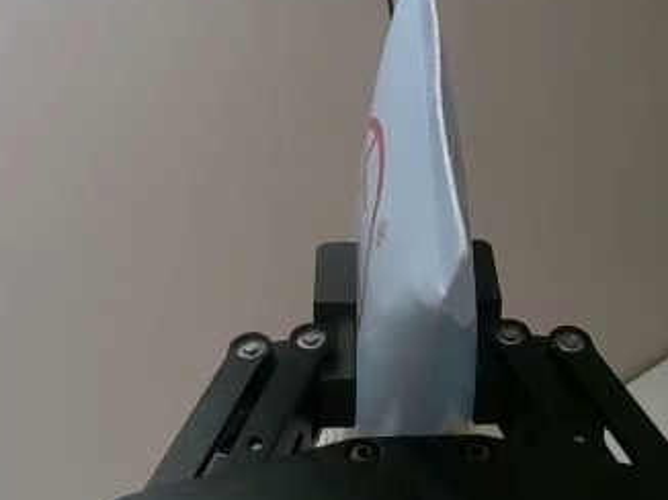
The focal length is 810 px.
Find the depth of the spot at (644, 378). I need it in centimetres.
76.3 centimetres
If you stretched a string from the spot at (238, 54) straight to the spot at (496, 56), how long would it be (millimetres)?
201 millimetres
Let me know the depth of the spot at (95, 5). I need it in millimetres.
431 millimetres
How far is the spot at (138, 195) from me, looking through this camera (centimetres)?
47.7 centimetres
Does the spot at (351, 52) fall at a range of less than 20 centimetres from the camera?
nope
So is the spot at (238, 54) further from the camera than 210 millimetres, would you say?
yep
